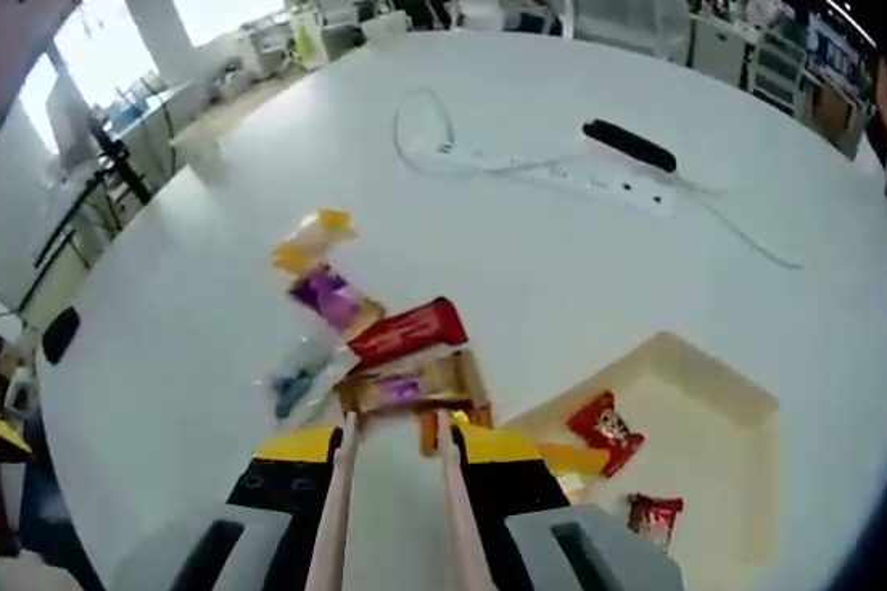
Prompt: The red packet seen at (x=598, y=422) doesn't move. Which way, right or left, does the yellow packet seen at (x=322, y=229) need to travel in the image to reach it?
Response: right

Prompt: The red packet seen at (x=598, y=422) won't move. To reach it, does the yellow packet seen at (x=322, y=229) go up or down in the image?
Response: down

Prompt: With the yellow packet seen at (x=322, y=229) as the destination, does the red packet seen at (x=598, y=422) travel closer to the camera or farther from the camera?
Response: farther

